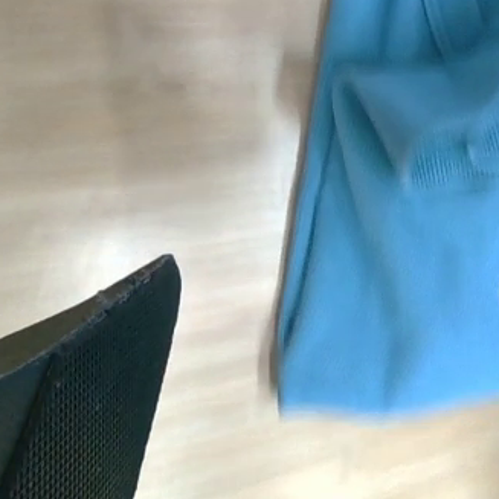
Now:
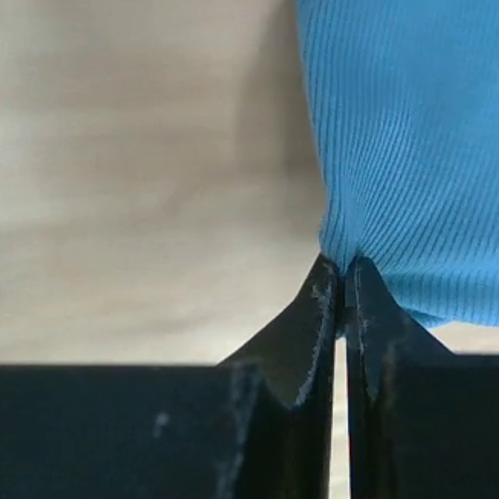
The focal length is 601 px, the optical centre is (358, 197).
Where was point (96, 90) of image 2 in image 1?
out of view
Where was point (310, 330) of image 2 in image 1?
on the gripper
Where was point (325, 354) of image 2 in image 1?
on the gripper
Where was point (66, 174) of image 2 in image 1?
out of view
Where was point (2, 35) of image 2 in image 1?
out of view
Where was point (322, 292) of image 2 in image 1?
on the gripper
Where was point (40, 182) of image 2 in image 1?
out of view
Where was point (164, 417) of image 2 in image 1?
on the gripper
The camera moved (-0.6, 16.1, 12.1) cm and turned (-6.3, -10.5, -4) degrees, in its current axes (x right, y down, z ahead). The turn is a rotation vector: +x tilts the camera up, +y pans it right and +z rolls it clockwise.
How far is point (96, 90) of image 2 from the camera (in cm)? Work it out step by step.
Same point in image 1: out of view, so can't triangulate
Estimated depth ≈ 14.4 cm
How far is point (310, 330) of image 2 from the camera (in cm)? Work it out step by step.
Same point in image 1: it moves with the camera, so can't triangulate
Estimated depth ≈ 9.6 cm
